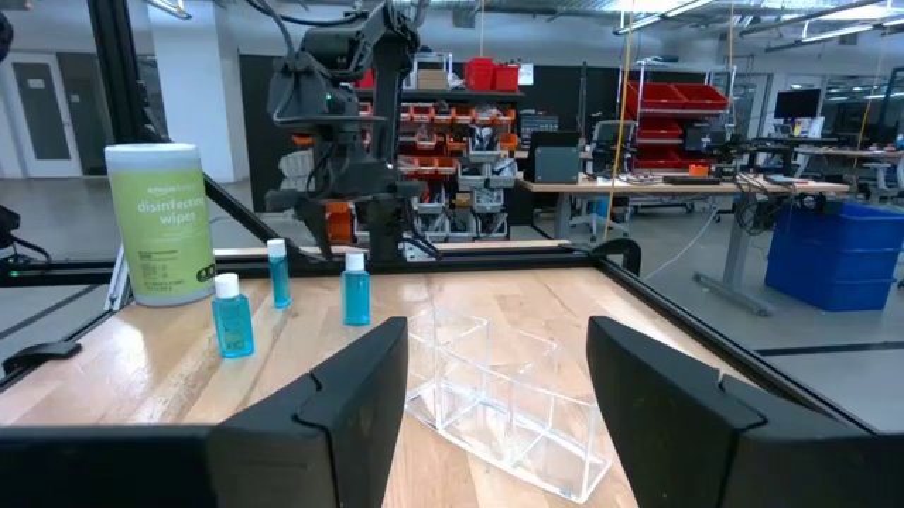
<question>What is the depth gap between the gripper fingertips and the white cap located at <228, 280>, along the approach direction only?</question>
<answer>It's 34.0 cm.</answer>
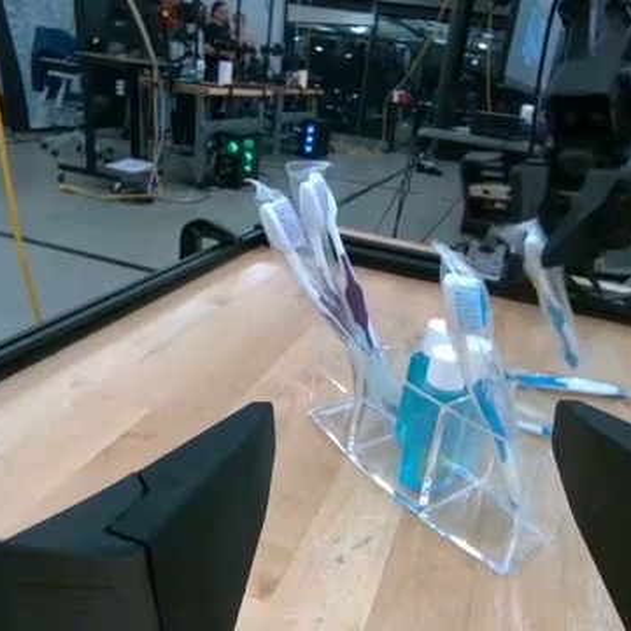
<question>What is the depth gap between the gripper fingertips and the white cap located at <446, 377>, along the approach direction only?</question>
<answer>It's 21.0 cm.</answer>
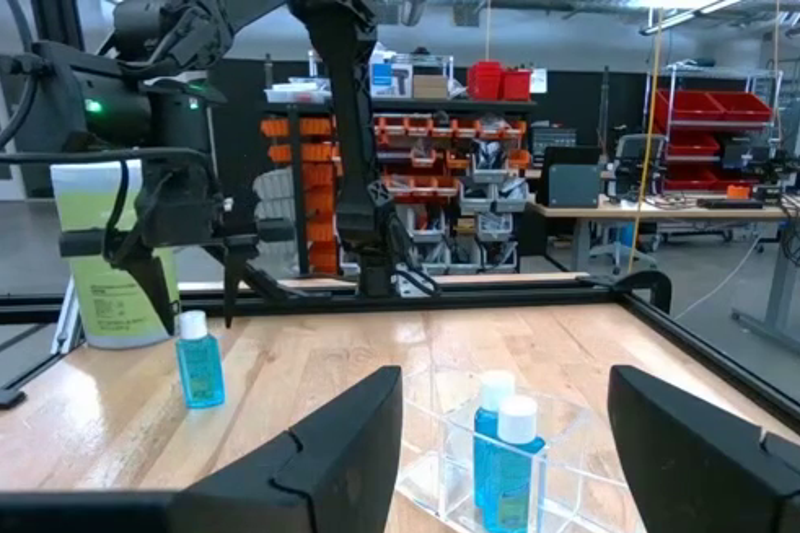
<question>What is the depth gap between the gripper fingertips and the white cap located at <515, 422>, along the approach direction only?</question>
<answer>It's 16.2 cm.</answer>
